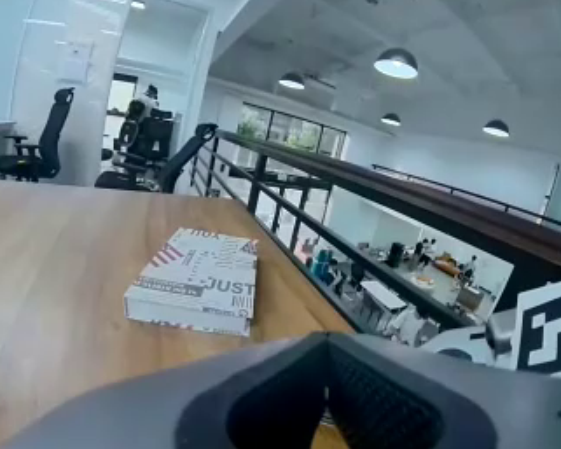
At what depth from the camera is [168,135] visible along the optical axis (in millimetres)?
3882

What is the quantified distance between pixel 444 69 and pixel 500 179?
8.413 ft

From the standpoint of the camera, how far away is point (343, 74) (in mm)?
5108

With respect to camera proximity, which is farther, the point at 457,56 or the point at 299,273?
the point at 457,56

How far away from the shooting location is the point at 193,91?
2844 mm

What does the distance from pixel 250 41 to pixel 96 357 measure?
6.196 metres

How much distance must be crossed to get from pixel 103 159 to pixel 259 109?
3.747m

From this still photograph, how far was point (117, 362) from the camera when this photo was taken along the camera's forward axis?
0.857 ft

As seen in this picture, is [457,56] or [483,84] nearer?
[457,56]

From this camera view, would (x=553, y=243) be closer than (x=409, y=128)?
Yes

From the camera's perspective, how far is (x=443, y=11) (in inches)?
95.42

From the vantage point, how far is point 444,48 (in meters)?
3.212

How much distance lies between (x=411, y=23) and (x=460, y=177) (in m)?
3.517

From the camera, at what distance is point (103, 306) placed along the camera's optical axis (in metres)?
0.334

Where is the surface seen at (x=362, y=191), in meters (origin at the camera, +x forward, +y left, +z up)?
(0.678, -0.220, 0.089)

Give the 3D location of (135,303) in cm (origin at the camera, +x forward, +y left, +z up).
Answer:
(32.4, 19.0, -10.4)

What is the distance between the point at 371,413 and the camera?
0.236 feet

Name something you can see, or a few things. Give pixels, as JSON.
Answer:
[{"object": "thin slit", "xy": [329, 409]}]
